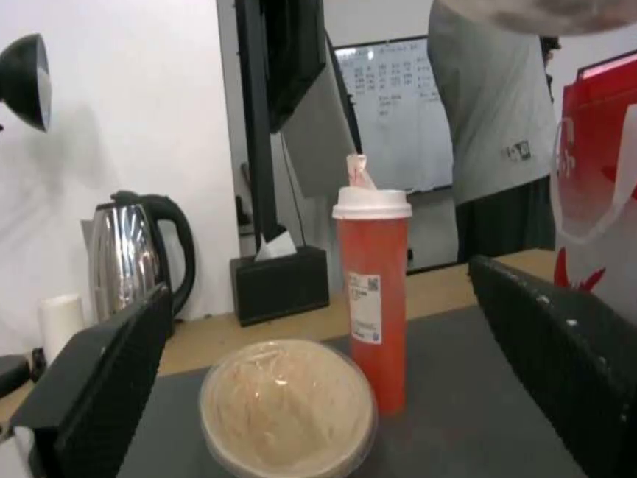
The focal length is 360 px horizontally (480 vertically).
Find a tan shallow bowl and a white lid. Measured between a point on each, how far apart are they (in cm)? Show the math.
Tan shallow bowl: pixel (289, 415), depth ≈ 37.5 cm
White lid: pixel (359, 203), depth ≈ 36.8 cm
Gap across the image ≈ 18.0 cm
Depth gap = 37.5 - 36.8 = 0.7 cm
Distance = sqrt(gap across the image^2 + depth gap^2) = sqrt(18.0^2 + 0.7^2) = 18.0 cm
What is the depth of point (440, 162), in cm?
288.5
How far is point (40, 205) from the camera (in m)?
0.772
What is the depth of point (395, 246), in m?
0.371
